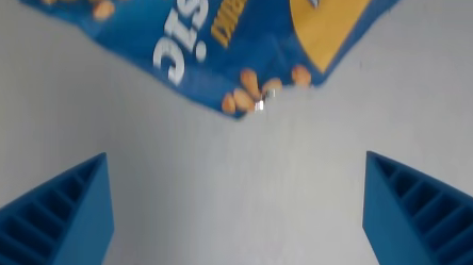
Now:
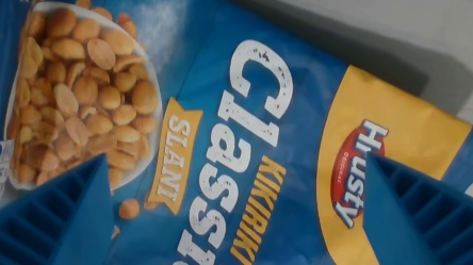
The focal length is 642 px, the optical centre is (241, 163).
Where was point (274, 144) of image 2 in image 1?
out of view
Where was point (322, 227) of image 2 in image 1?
[291, 7]
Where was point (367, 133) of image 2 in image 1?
out of view
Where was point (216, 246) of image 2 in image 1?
[199, 25]
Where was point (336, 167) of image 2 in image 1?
out of view
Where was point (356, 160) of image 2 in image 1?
out of view
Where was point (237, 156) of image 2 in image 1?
out of view
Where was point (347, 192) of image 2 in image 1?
out of view
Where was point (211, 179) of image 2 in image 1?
out of view
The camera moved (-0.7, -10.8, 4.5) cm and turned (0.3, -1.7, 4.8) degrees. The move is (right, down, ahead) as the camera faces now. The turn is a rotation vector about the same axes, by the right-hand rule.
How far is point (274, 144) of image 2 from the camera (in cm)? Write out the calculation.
In image 1: out of view, so can't triangulate
Depth: about 27.6 cm
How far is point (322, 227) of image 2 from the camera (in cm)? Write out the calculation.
In image 1: (291, 7)
Lens distortion: small
Corrected for the turn = (291, 7) rotated by (-0.3, 1.7, -4.8) degrees = (297, 6)
Parallax in y = 6 - 227 = -221 px
Pixels from centre = 6 - 163 = -157 px
Depth = (focal length * move down - pixels from centre * move ahead) / parallax = (642 * (-10.8) - (-157) * 4.5) / (-221) = (-6933.6 - (-706.5)) / (-221) = -6227.1 / (-221) = 28.2 cm
